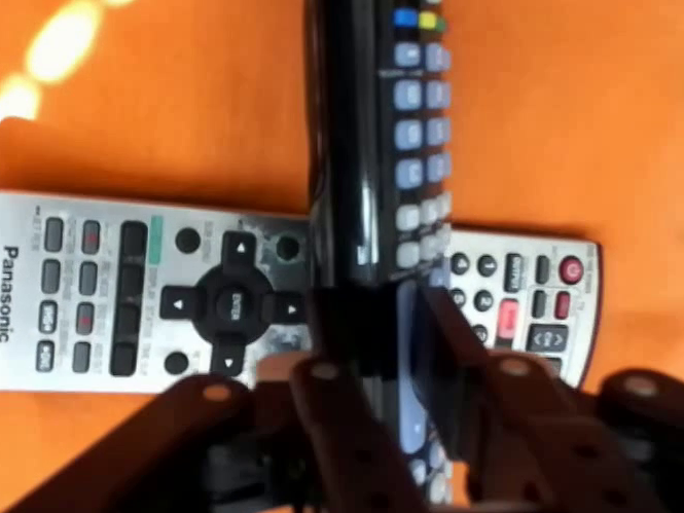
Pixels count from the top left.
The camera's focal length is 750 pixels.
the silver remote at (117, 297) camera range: 181 mm
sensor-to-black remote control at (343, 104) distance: 159 mm
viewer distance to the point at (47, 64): 179 mm
